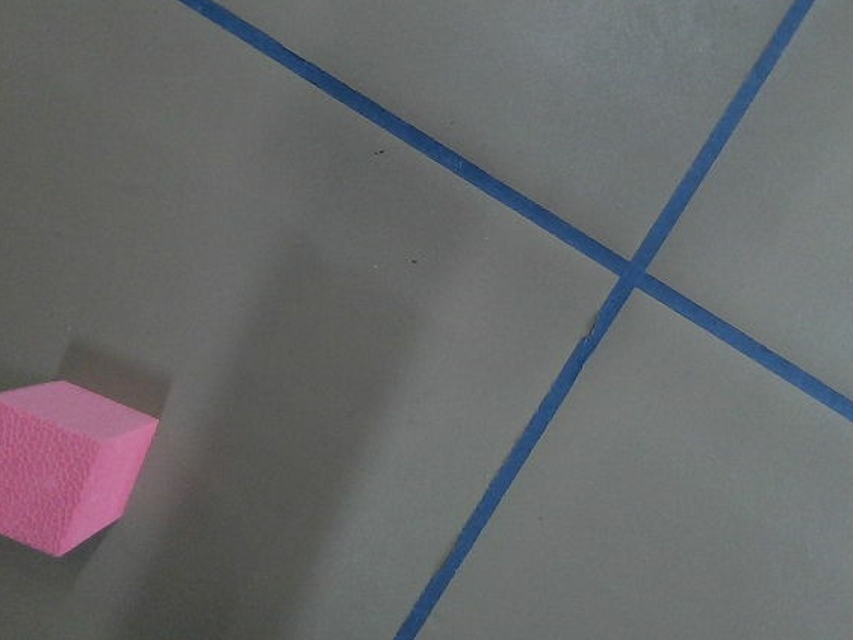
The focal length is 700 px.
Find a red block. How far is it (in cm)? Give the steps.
Position in the image: (68, 445)
Edge pixels: (23, 541), (83, 390)
Apparent span = sqrt((83 - 23)^2 + (541 - 390)^2) = 162 px
Physical span: about 8.3 cm
Depth = focal length * physical span / apparent span = 700 * 8.3 / 162 = 35.9 cm
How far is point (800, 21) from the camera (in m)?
0.399
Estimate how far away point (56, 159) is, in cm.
39.2
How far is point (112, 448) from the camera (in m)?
0.347
